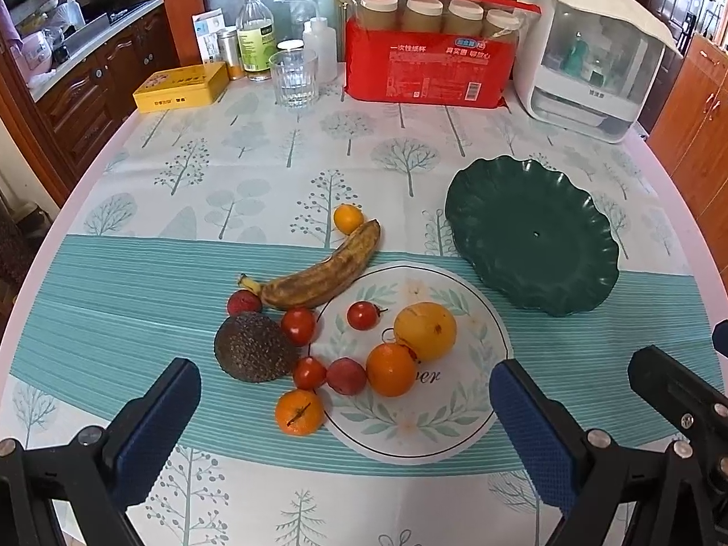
The way the brown banana must go, vertically in the frame, to land at the floral plate seen at (445, 413) is down.
Vertical direction in the photo, the small yellow fruit seen at (423, 326) to the floral plate seen at (445, 413): down.
To place the small yellow fruit seen at (423, 326) at the brown banana, the robot would have to move it horizontally to the left in the image.
Since the brown banana won't move, the floral plate seen at (445, 413) must go to the left in the image to meet it.
Answer: to be horizontally centred in the photo, the avocado moves right.
